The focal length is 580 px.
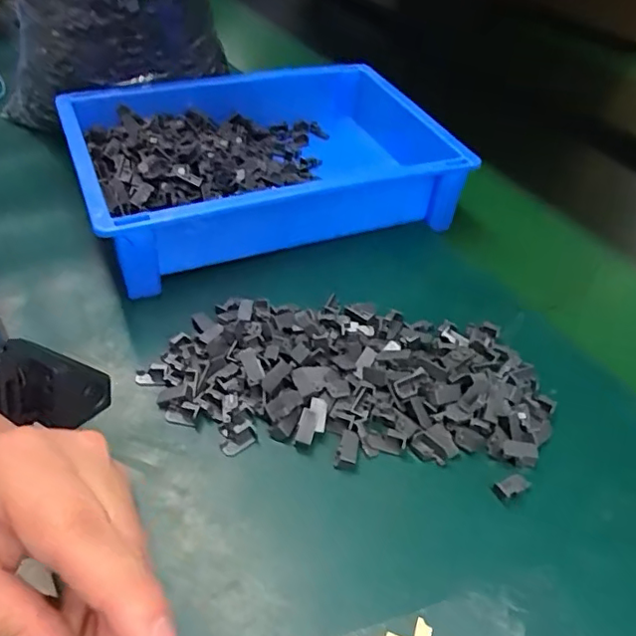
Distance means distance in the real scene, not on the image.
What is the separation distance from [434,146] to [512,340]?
0.210 meters

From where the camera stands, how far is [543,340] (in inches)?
16.38

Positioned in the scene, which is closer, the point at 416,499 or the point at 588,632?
the point at 588,632

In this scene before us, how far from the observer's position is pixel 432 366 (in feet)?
1.235

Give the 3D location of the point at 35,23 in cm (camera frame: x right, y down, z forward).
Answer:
(-24.0, -25.0, 49.2)

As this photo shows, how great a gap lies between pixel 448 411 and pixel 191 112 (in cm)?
36.8

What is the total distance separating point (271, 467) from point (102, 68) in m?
0.389

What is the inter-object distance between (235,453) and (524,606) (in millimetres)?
174

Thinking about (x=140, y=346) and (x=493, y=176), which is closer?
(x=140, y=346)

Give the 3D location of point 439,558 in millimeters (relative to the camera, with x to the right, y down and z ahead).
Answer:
(64, 128, 308)

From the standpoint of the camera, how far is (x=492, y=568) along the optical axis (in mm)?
304

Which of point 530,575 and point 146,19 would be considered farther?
point 146,19

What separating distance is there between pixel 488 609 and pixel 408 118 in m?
0.429

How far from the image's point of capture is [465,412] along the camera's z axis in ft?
1.189

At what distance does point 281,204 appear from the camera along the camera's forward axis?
1.423ft

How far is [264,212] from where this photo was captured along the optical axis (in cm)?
43.1

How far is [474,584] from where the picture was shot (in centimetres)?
29.8

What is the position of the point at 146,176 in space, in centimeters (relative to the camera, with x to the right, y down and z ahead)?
(-14.0, -11.5, 47.4)

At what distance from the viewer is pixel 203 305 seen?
1.383 ft

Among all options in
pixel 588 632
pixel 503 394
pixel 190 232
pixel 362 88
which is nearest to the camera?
pixel 588 632

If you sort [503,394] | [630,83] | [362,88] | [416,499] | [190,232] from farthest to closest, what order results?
[630,83] → [362,88] → [190,232] → [503,394] → [416,499]

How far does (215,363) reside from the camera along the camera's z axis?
38.1cm

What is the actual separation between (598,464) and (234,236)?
0.287 m
